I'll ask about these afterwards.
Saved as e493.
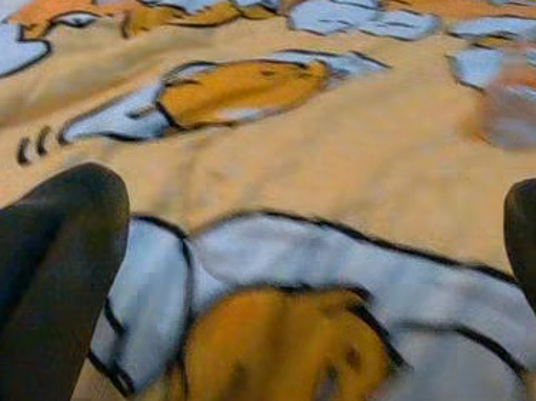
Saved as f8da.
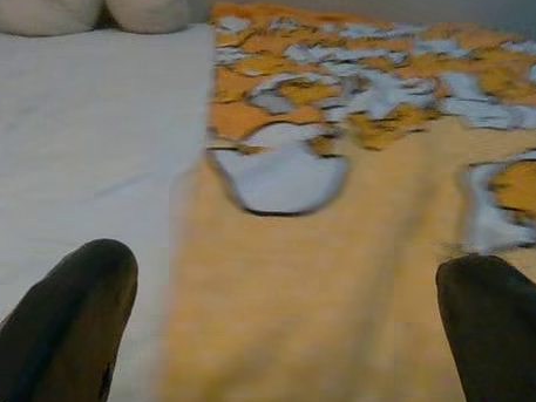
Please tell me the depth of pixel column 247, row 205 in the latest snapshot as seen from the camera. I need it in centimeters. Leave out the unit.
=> 41
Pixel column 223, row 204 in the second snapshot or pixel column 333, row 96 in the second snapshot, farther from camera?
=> pixel column 333, row 96 in the second snapshot
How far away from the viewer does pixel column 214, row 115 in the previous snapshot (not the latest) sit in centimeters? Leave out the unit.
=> 44
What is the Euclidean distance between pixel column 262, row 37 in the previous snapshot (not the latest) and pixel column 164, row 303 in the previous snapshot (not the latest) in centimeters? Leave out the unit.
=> 34
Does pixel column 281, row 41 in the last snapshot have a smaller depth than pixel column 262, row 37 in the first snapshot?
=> Nope
